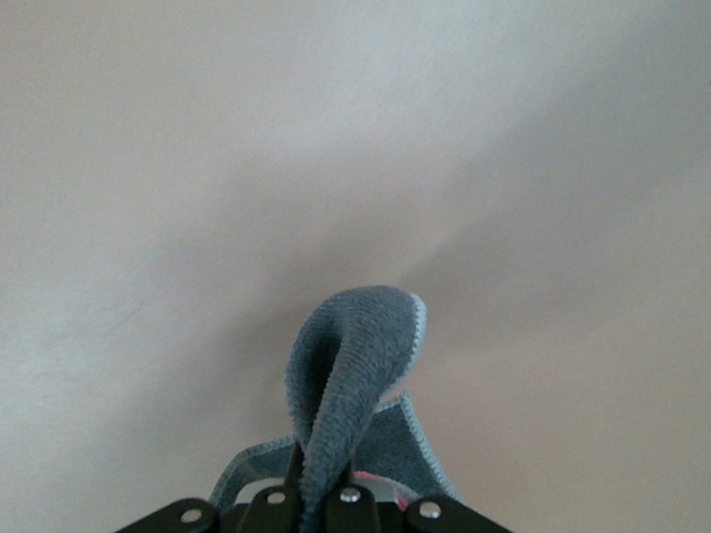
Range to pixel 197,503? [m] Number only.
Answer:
0.111
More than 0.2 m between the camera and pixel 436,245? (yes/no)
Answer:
Yes
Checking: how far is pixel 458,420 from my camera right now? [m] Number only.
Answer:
0.312
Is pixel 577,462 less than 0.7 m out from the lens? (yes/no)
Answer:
Yes
